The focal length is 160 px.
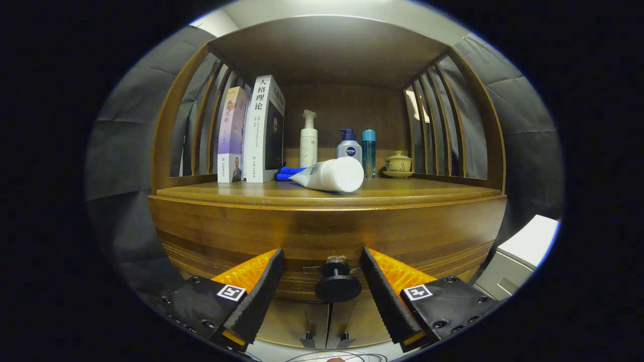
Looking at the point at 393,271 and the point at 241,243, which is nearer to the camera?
the point at 393,271

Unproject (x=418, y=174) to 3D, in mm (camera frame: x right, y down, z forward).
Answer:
(266, -45, 420)

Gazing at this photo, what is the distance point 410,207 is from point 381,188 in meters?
0.075

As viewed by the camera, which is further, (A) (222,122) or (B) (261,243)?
(A) (222,122)

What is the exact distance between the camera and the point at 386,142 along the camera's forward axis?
18.51 inches

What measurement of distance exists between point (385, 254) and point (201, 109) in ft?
1.354

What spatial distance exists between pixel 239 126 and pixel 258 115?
0.184 feet

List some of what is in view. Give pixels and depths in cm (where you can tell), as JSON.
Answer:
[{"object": "blue-capped pump bottle", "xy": [349, 146], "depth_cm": 36.6}, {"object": "slim teal bottle", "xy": [369, 151], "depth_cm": 38.2}, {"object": "countertop", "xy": [241, 190]}, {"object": "white pump bottle", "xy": [308, 141], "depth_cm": 37.0}, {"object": "white tube", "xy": [332, 174], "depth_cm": 15.5}, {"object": "dark round knob", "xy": [338, 284], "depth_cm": 10.3}]

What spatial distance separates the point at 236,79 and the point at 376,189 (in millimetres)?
480

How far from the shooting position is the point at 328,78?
408mm

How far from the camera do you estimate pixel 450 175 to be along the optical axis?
0.946 ft

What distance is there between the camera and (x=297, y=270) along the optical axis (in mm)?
142

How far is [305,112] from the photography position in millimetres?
361

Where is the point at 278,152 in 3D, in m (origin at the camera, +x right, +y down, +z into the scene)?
(-0.116, -0.099, 0.382)

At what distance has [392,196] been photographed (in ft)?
0.479

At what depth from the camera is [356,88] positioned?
17.63 inches

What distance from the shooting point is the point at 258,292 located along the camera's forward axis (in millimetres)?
72

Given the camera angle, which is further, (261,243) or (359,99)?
(359,99)
